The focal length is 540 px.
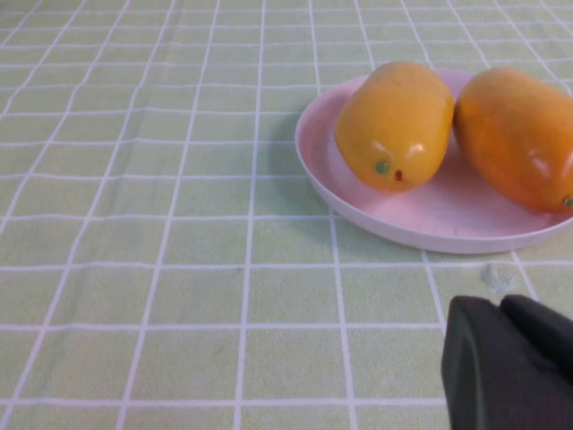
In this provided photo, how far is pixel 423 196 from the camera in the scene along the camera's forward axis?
33.3cm

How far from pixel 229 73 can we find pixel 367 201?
19.8cm

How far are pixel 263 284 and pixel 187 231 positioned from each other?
62mm

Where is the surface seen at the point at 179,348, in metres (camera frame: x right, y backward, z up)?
(-0.049, -0.256, -0.059)

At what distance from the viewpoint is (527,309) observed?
0.103 meters

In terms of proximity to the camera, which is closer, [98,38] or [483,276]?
[483,276]

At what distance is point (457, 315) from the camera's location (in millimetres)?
104

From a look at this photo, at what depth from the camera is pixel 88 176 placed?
35.7cm

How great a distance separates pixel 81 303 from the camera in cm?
27.8

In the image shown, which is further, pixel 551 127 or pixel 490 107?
pixel 490 107

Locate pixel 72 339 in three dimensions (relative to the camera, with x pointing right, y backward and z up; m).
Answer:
(-0.101, -0.261, -0.056)

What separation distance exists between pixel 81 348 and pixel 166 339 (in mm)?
39

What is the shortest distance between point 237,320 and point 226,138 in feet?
0.536

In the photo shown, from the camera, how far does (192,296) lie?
28.0cm

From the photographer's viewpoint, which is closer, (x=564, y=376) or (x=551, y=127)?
(x=564, y=376)

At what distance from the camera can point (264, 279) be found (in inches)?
11.31

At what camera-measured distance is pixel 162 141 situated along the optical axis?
38.5 cm
